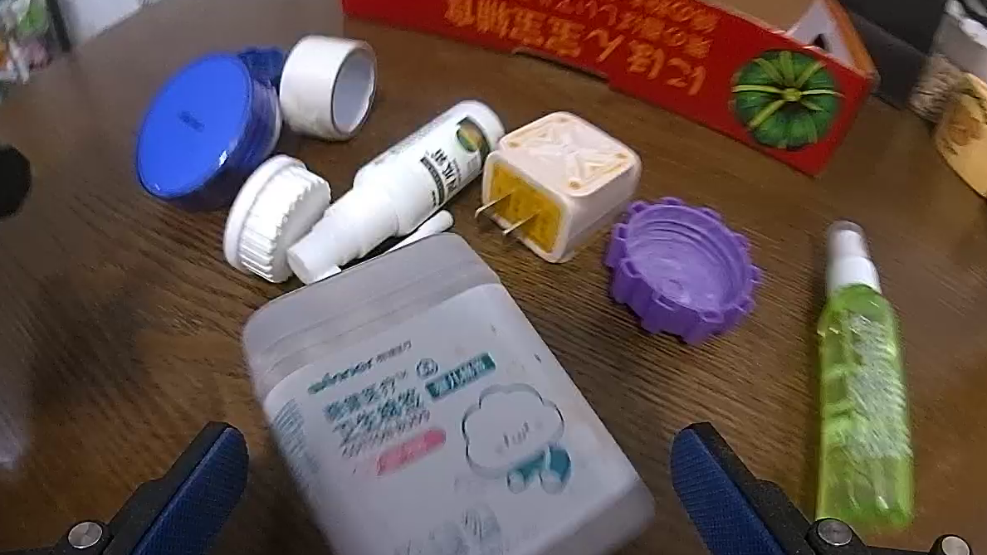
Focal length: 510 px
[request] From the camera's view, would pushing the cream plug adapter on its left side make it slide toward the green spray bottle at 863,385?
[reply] yes
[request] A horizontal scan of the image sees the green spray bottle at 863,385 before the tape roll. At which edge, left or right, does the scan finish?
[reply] left
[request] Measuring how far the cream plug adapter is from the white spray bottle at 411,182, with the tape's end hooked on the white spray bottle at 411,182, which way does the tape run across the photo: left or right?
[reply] right
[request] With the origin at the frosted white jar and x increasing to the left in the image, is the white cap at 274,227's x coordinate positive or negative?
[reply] positive
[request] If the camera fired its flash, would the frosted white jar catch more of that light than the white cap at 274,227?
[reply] yes
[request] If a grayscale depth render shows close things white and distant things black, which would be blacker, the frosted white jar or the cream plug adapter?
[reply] the cream plug adapter
